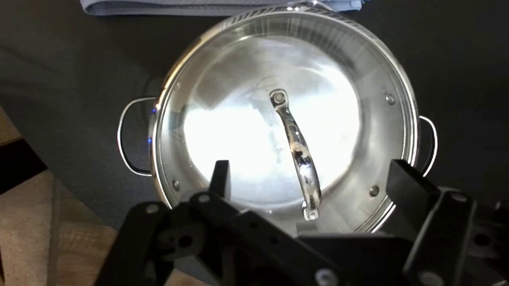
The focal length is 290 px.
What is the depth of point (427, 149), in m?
0.403
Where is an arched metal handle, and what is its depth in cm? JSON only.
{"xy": [300, 155], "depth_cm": 20.6}
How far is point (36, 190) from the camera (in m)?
1.226
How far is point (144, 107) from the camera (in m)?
0.355
